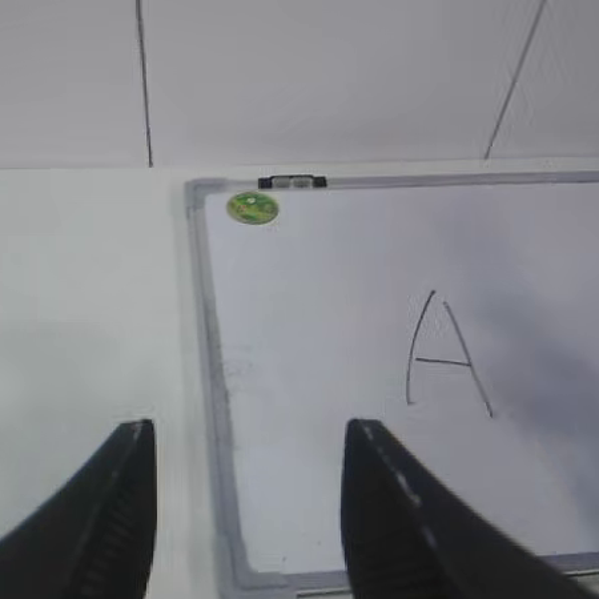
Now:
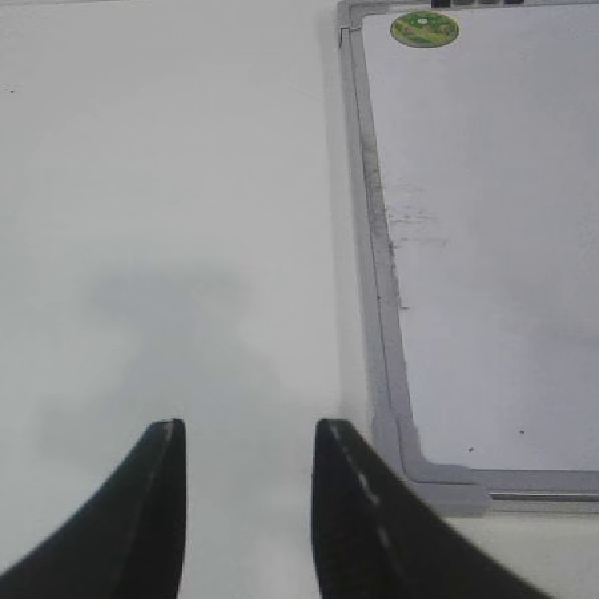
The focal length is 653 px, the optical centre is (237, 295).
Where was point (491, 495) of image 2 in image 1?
[297, 594]
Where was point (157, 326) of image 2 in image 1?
[41, 475]
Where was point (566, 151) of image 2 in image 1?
[353, 312]
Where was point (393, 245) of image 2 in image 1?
[228, 394]
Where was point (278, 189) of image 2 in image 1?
[140, 347]
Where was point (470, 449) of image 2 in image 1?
[283, 558]
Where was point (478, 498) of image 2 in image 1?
[288, 597]
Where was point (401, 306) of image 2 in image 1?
[234, 446]
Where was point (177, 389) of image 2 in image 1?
hidden
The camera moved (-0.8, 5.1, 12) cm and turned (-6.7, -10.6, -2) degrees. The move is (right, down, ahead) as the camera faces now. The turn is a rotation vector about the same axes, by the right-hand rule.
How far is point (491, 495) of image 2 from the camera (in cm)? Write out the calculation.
In image 1: (297, 594)
Lens distortion: small
Without the rotation = (297, 594) rotated by (6.7, 10.6, 2) degrees = (408, 518)
Parallax in x = 408 - 491 = -83 px
Pixels from centre = 408 - 237 = 171 px
Depth = (focal length * move right - pixels from centre * move ahead) / parallax = (653 * (-0.8) - 171 * 12) / (-83) = (-522.4 - 2052) / (-83) = -2574.4 / (-83) = 31.0 cm
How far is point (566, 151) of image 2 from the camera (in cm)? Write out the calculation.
In image 1: (353, 312)
Lens distortion: small
Without the rotation = (353, 312) rotated by (6.7, 10.6, 2) degrees = (485, 241)
Parallax in y = 241 - 151 = 90 px
Pixels from centre = 241 - 295 = -54 px
Depth = (focal length * move down - pixels from centre * move ahead) / parallax = (653 * 5.1 - (-54) * 12) / 90 = (3330.3 - (-648)) / 90 = 3978.3 / 90 = 44.2 cm
